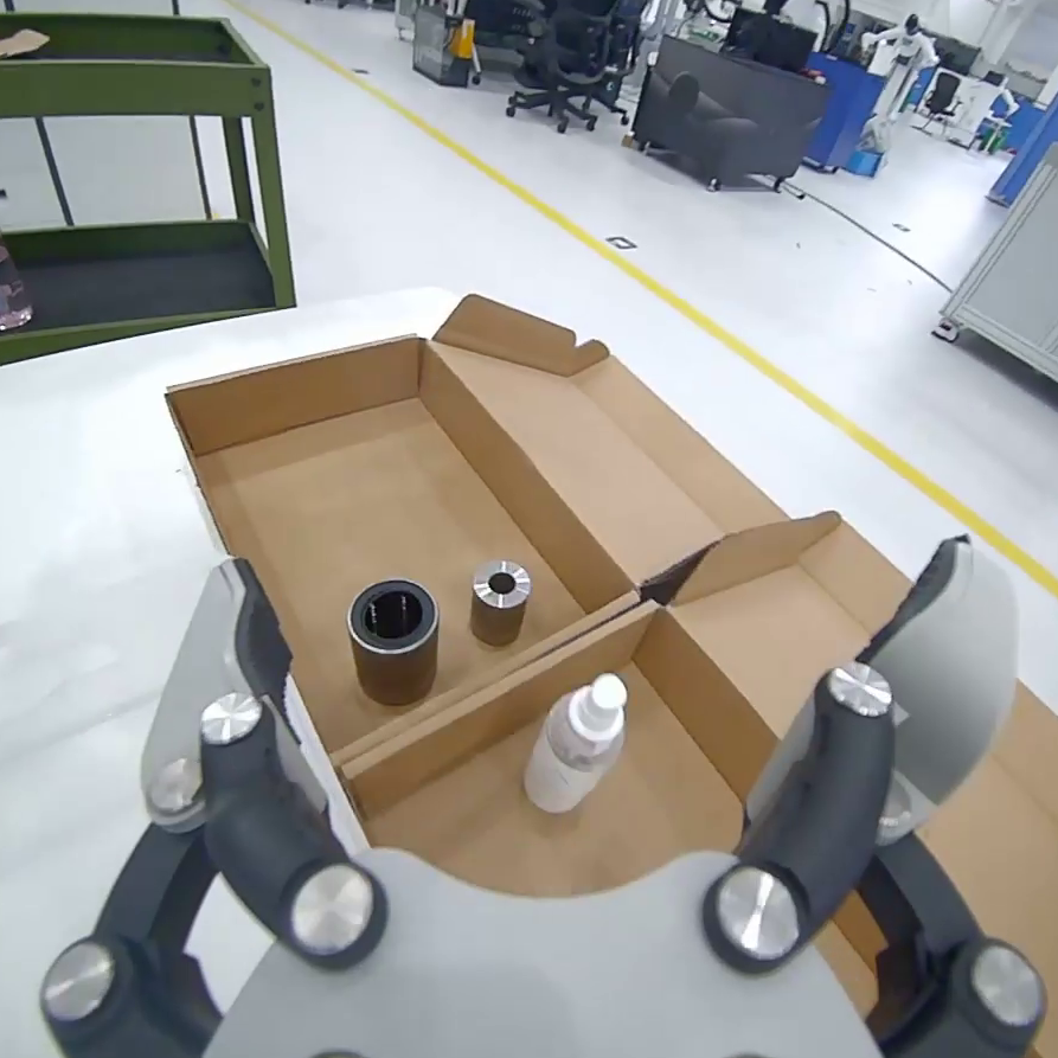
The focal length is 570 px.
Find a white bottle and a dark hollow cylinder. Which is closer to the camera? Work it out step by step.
White bottle: pixel (572, 745), depth ≈ 26.7 cm
Dark hollow cylinder: pixel (393, 641), depth ≈ 31.7 cm
Compare the depths: 26.7 < 31.7
Closer: white bottle
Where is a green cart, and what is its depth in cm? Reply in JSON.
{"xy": [148, 265], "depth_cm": 95.2}
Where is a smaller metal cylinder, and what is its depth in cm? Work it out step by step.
Location: (499, 604)
Edge pixels: (498, 646), (503, 560)
Size in the image = √((503 − 498)² + (646 − 560)²) = 86 px
True size ≈ 6.1 cm
Distance = focal length × true size ÷ size in the image = 570 × 6.1 ÷ 86 = 40.4 cm
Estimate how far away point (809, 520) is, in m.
0.47
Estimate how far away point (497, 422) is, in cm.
45.9
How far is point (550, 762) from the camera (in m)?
0.29
